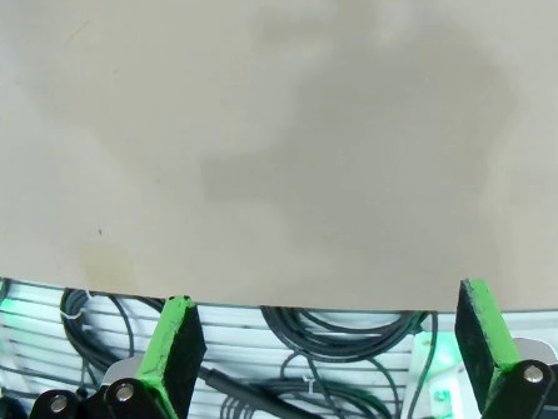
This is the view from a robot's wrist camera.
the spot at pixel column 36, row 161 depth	0.275 m
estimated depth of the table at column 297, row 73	0.225 m
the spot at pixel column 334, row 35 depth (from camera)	0.213 m
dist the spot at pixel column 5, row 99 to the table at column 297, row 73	0.194 m
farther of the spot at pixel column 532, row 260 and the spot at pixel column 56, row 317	The spot at pixel column 56, row 317
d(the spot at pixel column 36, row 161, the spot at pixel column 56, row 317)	0.351 m
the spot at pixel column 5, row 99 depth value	0.258 m
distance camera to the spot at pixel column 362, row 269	0.272 m
